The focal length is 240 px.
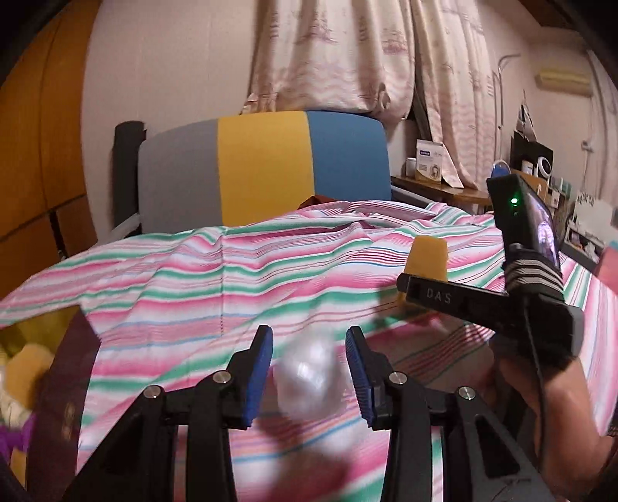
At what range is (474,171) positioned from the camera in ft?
3.963

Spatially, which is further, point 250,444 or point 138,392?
point 138,392

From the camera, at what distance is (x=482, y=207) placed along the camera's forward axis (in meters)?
1.170

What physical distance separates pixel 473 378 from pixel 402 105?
124.0 centimetres

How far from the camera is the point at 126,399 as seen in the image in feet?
0.439

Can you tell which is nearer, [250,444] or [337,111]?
[250,444]

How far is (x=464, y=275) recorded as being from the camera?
31.4 centimetres

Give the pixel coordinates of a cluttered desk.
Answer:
(444,185)

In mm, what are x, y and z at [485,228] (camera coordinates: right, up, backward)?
(485, 112, -500)

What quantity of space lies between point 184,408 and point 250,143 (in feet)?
3.162

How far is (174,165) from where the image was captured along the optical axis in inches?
31.05

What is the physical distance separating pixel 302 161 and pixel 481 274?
0.790 metres

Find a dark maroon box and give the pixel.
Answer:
[66, 390]

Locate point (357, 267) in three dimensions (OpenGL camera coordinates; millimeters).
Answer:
(67, 4, -303)

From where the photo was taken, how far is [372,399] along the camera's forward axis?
0.069 m

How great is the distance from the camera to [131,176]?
31.84 inches

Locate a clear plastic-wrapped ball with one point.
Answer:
(309, 379)

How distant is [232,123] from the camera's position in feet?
2.648

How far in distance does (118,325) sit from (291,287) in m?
0.223

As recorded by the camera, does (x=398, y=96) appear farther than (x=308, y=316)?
Yes
